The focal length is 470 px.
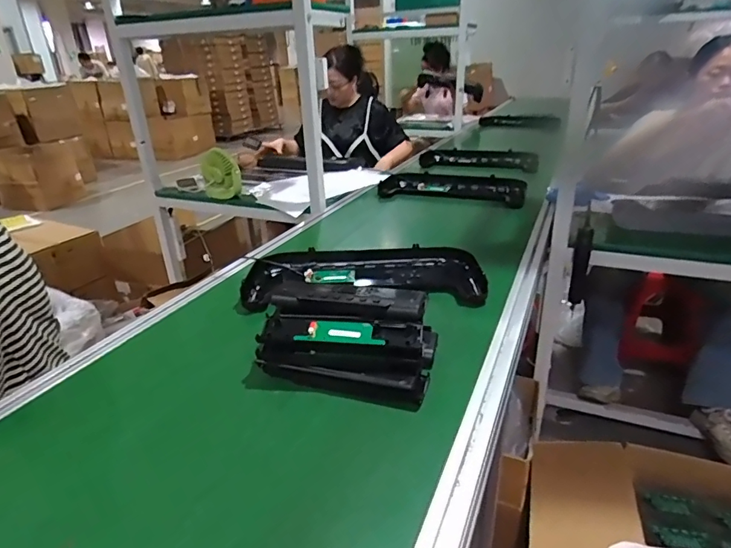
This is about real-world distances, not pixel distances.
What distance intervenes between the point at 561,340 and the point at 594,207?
940 mm

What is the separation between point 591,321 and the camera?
5.643 feet

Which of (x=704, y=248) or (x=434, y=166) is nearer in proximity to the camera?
(x=704, y=248)

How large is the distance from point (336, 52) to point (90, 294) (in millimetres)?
1703

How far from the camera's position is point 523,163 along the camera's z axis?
6.649ft

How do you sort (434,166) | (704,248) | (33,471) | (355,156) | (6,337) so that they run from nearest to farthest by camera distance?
1. (33,471)
2. (6,337)
3. (704,248)
4. (434,166)
5. (355,156)

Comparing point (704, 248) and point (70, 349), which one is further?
point (70, 349)

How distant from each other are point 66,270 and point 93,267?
0.378ft

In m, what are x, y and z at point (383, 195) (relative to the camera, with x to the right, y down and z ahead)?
(0.061, -0.273, 1.616)

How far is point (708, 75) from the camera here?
4.506 feet

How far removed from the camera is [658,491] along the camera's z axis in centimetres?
124.5

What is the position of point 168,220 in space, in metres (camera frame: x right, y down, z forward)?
(-0.814, -0.221, 1.929)

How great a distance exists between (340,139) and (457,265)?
4.384ft

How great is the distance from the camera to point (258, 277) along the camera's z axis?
3.348 feet

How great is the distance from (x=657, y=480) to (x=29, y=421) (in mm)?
1436

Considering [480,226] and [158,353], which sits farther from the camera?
[480,226]

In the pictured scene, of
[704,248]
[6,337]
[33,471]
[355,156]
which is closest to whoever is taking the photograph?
[33,471]

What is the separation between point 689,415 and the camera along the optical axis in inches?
60.88

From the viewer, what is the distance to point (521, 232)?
4.200ft

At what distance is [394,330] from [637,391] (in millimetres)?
1538

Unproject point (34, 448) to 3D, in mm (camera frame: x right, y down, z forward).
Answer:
(-487, 256, 687)

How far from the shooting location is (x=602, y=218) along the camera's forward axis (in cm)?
132.0

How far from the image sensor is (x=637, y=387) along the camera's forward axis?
182.1cm
